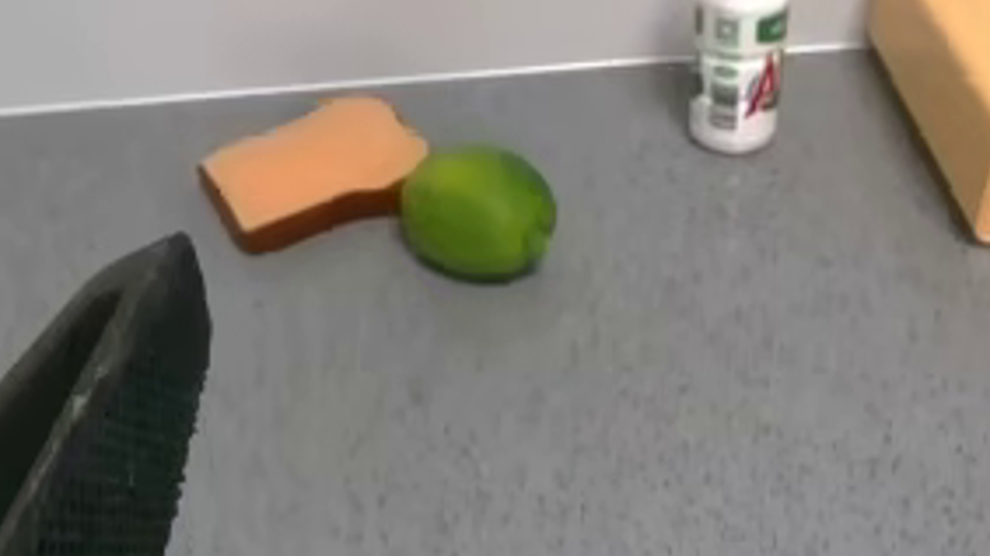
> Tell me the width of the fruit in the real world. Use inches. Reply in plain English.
3.1 inches
